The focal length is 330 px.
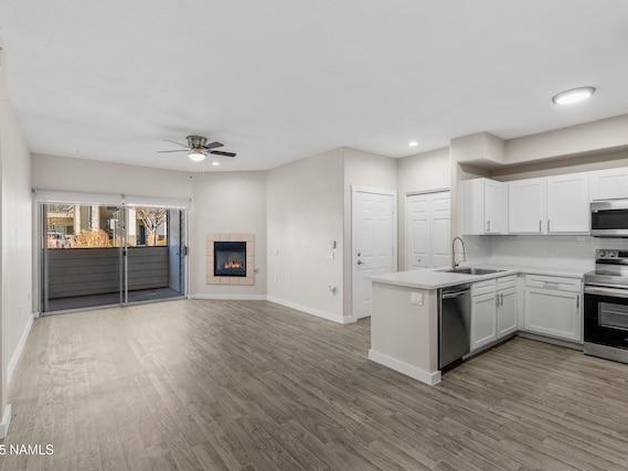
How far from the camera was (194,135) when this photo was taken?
4.61 metres

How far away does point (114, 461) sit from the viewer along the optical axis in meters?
2.07

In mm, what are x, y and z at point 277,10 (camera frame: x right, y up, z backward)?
(-226, 1399, -2055)

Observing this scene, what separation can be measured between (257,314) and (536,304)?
4.17 meters

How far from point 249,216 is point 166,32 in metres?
5.01

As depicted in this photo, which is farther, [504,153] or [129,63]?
[504,153]

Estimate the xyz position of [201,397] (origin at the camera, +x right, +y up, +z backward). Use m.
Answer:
(-0.97, -1.40, -2.87)

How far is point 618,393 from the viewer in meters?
2.84

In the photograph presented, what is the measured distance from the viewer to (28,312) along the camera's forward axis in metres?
4.94

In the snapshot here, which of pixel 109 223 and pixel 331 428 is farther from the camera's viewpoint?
pixel 109 223

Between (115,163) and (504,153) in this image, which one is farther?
(115,163)

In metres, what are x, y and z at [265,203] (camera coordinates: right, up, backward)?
(-1.05, 0.69, -7.16)

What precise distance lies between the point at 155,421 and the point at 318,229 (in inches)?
148

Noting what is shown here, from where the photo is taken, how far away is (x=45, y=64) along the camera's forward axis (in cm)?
274

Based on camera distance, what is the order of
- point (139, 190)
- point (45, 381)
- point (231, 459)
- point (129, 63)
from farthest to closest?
point (139, 190), point (45, 381), point (129, 63), point (231, 459)

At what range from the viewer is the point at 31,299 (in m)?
5.41

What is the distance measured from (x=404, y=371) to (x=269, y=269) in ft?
13.8

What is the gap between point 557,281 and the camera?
13.1 feet

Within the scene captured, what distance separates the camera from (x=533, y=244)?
476 centimetres

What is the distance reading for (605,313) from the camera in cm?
355

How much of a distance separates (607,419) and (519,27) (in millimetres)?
2924

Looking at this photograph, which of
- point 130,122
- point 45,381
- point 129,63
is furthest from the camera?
point 130,122

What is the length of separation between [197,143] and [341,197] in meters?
2.26
